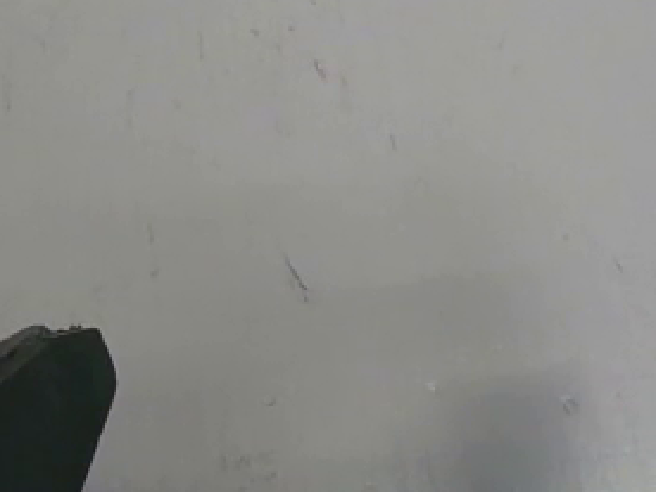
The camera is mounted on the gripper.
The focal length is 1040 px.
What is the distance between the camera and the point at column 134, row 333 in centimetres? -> The camera is 19.6 centimeters from the point at column 134, row 333.
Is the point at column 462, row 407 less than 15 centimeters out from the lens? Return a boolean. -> false
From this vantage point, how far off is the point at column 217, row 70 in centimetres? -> Maybe 21.3 centimeters.
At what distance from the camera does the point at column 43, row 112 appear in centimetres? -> Around 20.9 centimeters.
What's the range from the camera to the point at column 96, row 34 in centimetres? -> That's 21.5 centimeters.
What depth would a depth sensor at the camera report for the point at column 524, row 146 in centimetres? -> I'd say 21.0 centimeters.
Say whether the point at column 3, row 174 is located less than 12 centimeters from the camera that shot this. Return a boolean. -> false
